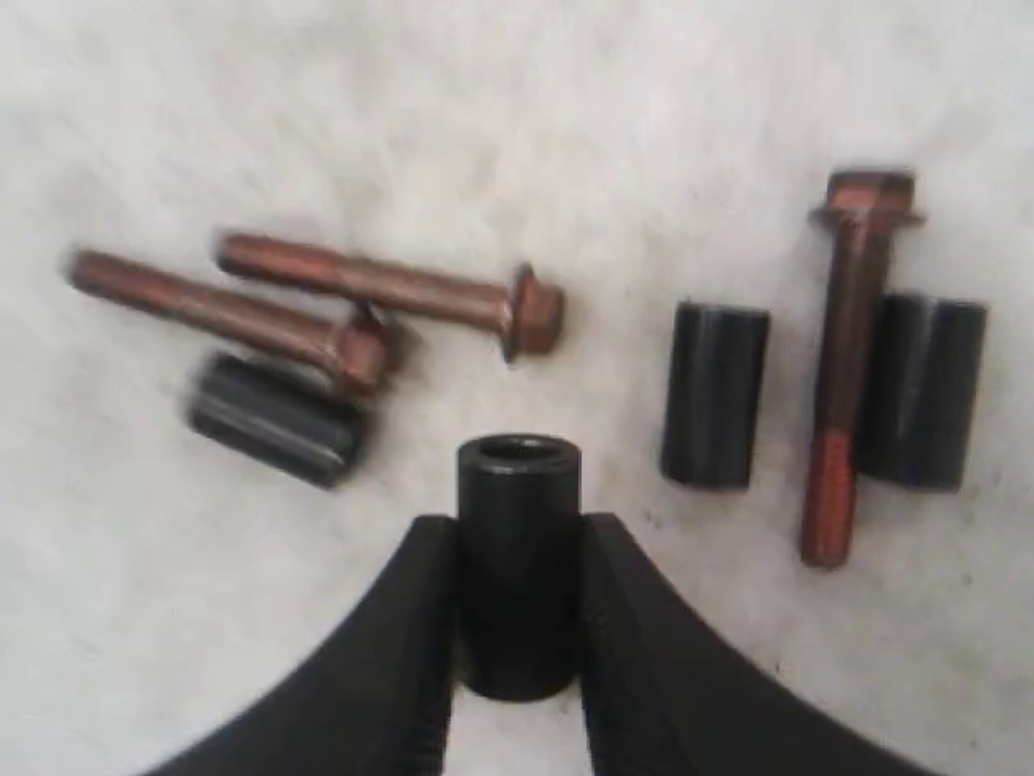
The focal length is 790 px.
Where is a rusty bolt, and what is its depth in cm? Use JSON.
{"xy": [353, 351], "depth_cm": 15.9}
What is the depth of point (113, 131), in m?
0.172
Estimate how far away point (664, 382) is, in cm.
16.7
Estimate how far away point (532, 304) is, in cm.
15.5
